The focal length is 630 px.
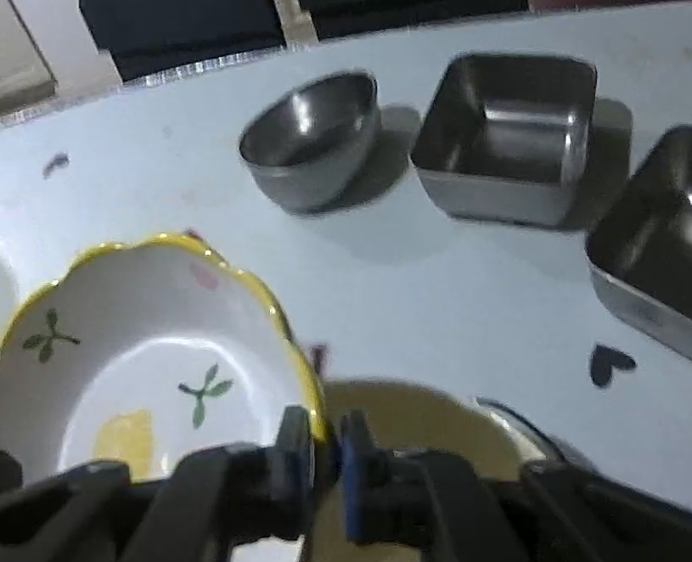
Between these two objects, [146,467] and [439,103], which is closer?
[146,467]

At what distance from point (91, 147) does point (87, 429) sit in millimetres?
430

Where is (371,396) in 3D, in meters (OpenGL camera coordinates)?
(0.010, -0.046, -0.246)

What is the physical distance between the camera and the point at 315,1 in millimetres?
928

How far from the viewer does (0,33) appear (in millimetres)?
2051

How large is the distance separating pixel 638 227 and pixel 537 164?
9.2 centimetres

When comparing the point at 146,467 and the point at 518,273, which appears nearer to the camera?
the point at 146,467

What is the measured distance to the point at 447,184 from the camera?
35.7 centimetres

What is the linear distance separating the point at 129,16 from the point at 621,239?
3.066 feet

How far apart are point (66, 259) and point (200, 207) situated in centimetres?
11.8

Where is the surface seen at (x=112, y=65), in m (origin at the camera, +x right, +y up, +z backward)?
(-0.885, 0.820, -2.177)

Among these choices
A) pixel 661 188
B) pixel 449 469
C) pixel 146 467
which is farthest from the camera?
pixel 661 188

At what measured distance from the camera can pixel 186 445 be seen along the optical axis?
18.2 centimetres

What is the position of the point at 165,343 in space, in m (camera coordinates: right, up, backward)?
(-0.059, -0.021, -0.201)

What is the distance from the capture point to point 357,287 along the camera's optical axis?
37.5 cm

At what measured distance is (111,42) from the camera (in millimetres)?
1024

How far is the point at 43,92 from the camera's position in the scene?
2288 millimetres

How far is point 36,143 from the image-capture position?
1.950 ft

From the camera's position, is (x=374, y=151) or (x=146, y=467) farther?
(x=374, y=151)

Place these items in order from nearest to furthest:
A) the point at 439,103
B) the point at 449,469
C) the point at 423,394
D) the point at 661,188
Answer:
1. the point at 449,469
2. the point at 423,394
3. the point at 661,188
4. the point at 439,103

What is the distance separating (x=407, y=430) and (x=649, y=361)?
5.83 inches

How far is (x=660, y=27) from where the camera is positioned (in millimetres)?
469
